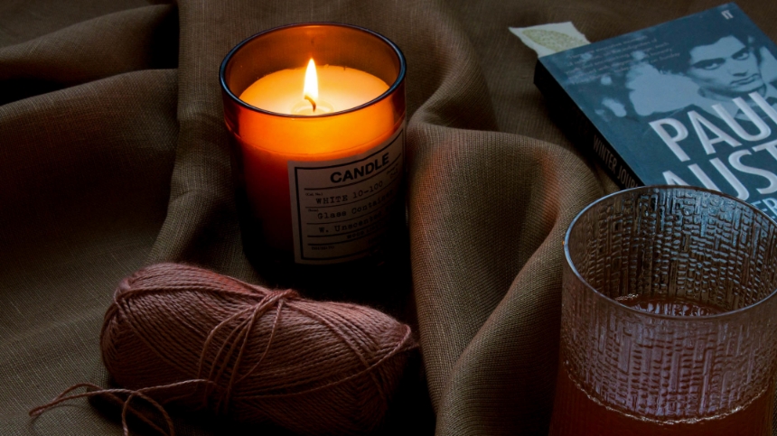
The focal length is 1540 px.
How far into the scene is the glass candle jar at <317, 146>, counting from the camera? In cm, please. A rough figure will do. 61
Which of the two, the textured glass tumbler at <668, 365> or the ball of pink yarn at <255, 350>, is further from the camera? ball of pink yarn
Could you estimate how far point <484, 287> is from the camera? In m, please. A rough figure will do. 0.62
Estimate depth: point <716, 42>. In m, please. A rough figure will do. 0.76
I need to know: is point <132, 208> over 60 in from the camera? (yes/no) no
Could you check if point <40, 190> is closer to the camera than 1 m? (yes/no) yes
